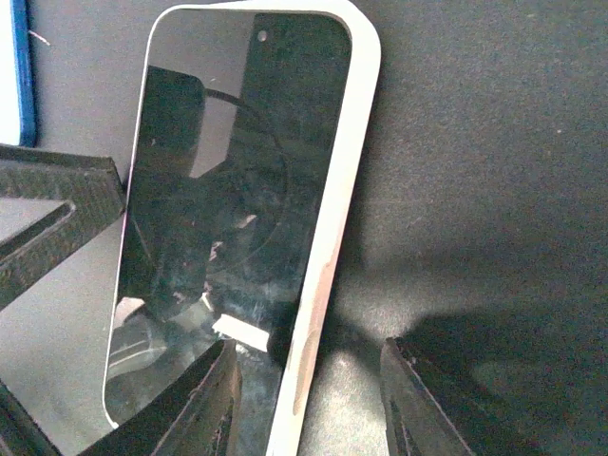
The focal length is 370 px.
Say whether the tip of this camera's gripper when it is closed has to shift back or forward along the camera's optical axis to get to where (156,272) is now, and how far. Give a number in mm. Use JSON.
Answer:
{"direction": "forward", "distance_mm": 25}

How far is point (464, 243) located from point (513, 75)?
0.127ft

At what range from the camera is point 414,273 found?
0.10m

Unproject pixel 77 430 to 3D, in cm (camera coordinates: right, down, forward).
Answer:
(-11.8, 10.6, 19.4)

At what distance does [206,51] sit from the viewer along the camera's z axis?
107 millimetres

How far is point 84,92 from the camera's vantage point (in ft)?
0.57

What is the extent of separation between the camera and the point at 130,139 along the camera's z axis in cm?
15.6

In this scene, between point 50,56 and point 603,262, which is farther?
point 50,56

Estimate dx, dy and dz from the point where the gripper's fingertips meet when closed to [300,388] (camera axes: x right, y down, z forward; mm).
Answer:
(-3, 11, 7)

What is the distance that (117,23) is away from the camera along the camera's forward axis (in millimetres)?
157

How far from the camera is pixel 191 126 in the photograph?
11.2 centimetres

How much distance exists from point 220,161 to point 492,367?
8.8 cm

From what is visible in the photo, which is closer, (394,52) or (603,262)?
(603,262)

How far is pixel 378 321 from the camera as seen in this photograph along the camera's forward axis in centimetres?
10.1

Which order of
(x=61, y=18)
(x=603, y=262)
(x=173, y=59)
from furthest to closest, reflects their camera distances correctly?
(x=61, y=18) → (x=173, y=59) → (x=603, y=262)

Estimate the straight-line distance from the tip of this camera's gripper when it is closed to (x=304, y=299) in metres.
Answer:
0.01

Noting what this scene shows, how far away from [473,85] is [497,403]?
0.243ft

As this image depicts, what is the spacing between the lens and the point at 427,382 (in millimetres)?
68

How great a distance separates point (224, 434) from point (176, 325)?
0.145 feet

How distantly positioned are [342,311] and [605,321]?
0.06 metres

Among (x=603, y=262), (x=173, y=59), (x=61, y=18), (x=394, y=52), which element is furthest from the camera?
(x=61, y=18)

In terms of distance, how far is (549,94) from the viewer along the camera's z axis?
7.7 centimetres

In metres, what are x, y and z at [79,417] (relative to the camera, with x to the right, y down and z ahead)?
(-0.116, 0.099, 0.193)

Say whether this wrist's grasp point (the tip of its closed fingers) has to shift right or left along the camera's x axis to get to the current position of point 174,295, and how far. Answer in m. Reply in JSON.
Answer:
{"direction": "left", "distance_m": 0.042}

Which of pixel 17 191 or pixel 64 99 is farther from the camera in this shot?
pixel 64 99

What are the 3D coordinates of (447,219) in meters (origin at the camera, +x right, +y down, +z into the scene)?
(0.036, -0.002, 0.090)

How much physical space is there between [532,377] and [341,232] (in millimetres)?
54
